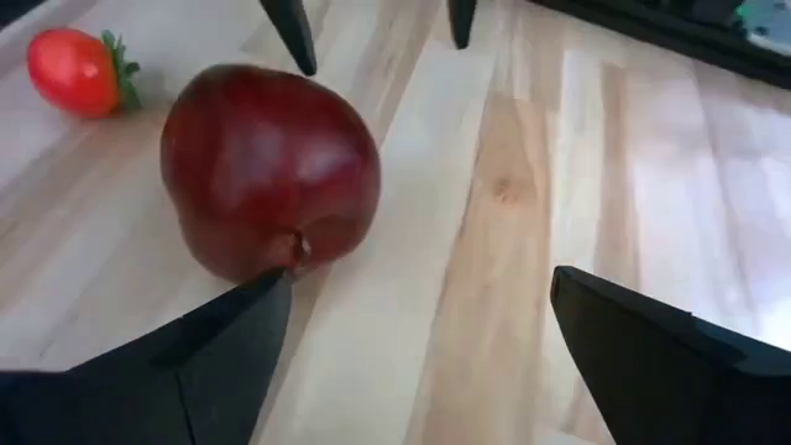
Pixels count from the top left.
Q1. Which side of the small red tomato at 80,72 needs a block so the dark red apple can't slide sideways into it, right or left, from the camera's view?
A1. right

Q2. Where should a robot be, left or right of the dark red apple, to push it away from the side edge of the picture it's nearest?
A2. left

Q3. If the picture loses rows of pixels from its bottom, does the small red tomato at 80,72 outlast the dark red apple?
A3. yes

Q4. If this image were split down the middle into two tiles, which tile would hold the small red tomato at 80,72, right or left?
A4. left

